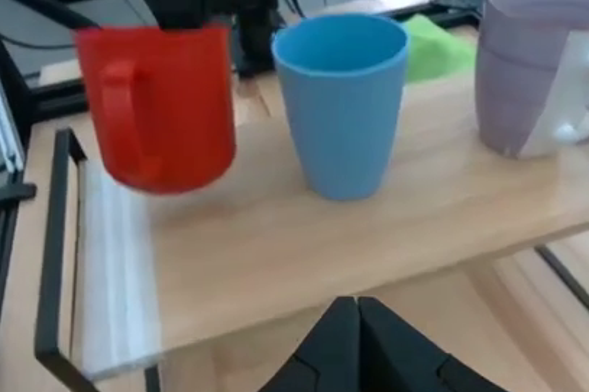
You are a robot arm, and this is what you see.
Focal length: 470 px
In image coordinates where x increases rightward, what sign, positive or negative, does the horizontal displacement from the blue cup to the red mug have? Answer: negative
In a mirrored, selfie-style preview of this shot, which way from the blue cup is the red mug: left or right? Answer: right
